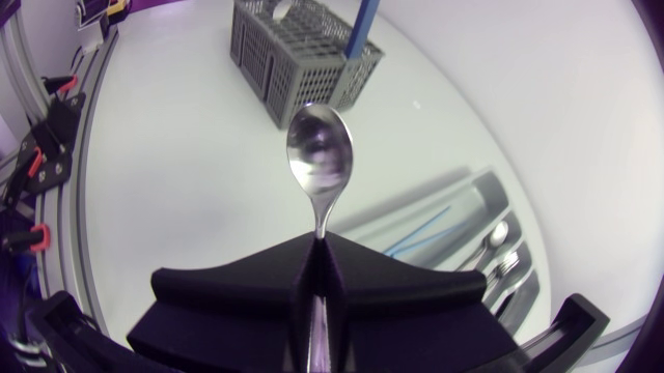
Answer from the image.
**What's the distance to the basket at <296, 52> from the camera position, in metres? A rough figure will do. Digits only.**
0.24

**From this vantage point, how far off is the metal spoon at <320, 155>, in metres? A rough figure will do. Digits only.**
0.10

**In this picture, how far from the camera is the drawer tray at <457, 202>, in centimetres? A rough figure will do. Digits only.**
36

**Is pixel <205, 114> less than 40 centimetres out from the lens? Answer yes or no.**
yes

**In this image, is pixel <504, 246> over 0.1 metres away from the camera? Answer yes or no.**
yes

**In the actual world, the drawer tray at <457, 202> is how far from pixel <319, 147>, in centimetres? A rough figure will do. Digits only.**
36

